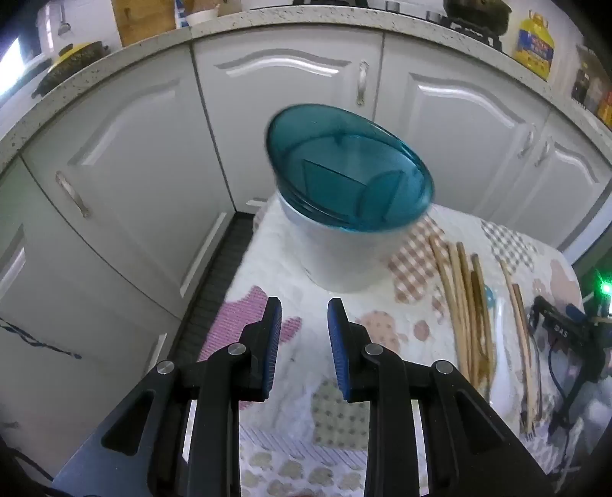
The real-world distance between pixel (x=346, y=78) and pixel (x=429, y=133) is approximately twenty-three centimetres.
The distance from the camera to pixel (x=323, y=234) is fifteen centimetres.
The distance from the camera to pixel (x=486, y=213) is fifty-seven centimetres.
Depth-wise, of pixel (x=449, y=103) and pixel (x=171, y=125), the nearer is pixel (x=449, y=103).
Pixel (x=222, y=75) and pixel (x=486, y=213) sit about eighty-five centimetres from each other.
